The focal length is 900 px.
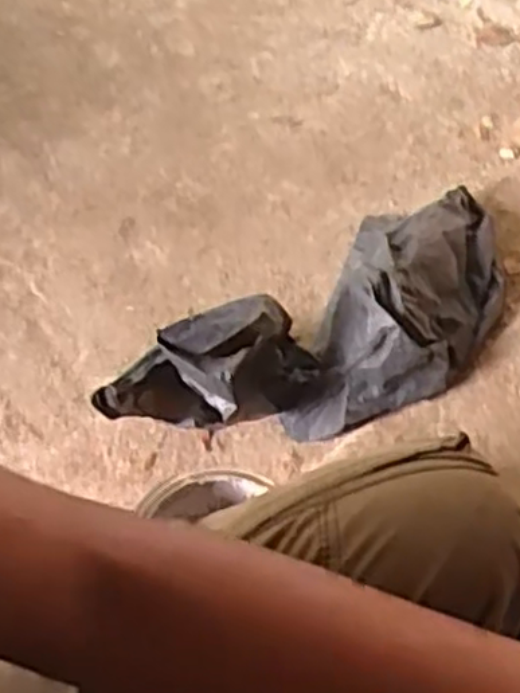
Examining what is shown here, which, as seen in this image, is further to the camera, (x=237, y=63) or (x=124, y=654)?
(x=237, y=63)

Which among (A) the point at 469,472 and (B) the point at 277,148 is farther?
(B) the point at 277,148

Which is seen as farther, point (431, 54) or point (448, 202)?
point (431, 54)

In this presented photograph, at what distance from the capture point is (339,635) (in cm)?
38.4

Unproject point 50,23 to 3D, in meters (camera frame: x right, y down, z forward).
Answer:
(-0.347, -0.533, 1.452)

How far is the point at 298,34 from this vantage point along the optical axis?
1407 mm

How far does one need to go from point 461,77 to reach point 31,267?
68.7 centimetres

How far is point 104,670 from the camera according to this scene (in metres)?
0.384

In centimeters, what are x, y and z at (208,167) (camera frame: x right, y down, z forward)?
(-7.0, -24.7, 122.1)

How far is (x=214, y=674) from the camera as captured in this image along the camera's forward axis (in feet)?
1.250

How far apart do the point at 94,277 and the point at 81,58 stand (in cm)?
46.4

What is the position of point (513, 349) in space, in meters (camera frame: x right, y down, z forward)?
(0.283, 0.003, 1.002)

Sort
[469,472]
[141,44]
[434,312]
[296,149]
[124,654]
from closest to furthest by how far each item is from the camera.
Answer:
[124,654]
[469,472]
[434,312]
[296,149]
[141,44]

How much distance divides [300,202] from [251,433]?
0.348 metres

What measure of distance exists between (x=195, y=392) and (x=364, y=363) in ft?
0.577

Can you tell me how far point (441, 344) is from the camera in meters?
0.938

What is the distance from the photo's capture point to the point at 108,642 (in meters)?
0.371

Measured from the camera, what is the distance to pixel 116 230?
3.844 feet

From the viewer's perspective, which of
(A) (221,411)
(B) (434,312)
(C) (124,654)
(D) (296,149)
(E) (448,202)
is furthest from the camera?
(D) (296,149)

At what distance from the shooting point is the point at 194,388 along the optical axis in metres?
0.879

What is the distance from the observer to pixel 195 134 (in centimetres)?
128.4

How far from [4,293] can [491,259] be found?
59.6cm

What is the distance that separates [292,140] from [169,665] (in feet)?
3.253
